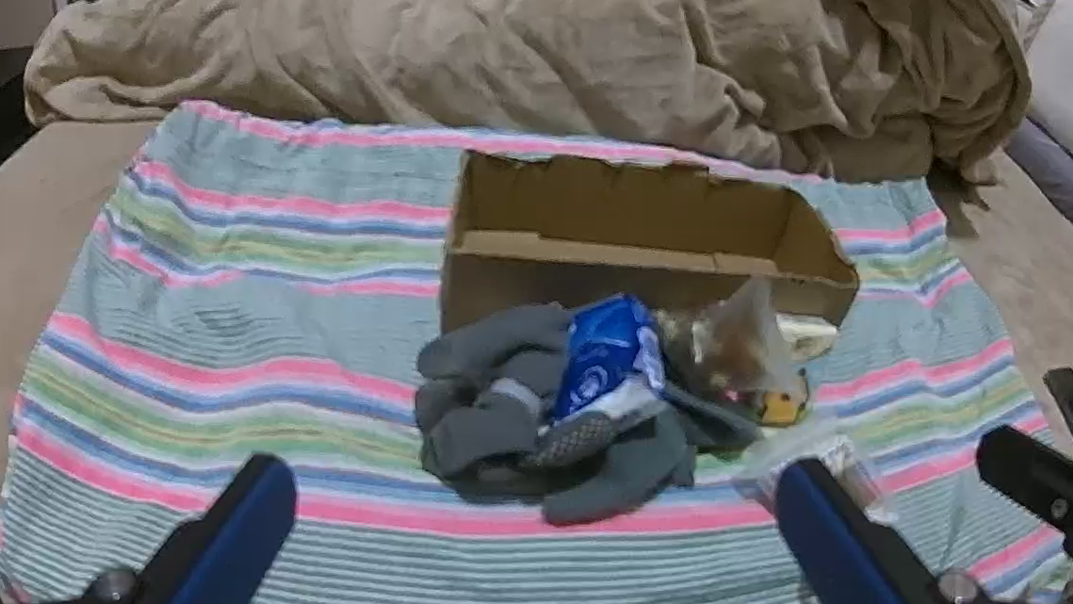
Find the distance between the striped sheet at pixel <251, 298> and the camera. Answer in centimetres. 34.5 cm
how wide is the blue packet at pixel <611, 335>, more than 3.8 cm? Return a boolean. True
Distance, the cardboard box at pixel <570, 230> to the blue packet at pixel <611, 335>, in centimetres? 15.8 cm
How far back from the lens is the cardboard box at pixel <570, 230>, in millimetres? 429 mm
